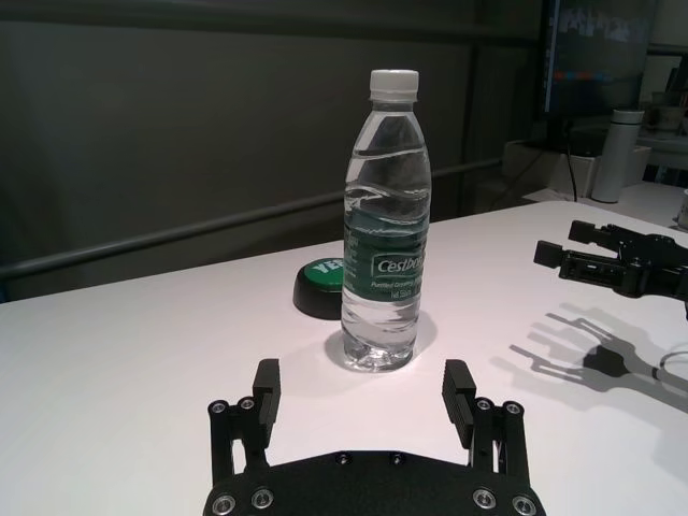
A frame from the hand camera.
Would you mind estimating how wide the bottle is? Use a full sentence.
The breadth of the bottle is about 6.2 cm.
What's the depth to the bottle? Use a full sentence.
In this image, the depth of the bottle is roughly 29.7 cm.
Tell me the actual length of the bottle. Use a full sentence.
A ruler laid along the bottle would read about 22.6 cm.
